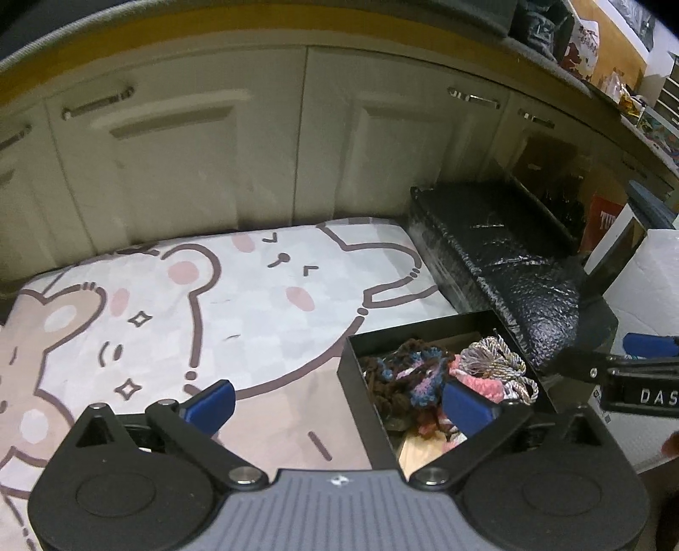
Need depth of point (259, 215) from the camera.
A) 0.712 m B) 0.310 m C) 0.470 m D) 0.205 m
C)
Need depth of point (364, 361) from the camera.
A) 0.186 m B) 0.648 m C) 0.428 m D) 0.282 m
D)
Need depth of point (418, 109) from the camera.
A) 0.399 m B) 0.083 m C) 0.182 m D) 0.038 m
A)
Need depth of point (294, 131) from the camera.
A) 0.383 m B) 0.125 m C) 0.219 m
A)
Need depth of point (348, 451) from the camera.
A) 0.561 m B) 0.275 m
B)
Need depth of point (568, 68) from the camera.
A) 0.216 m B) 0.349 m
B)
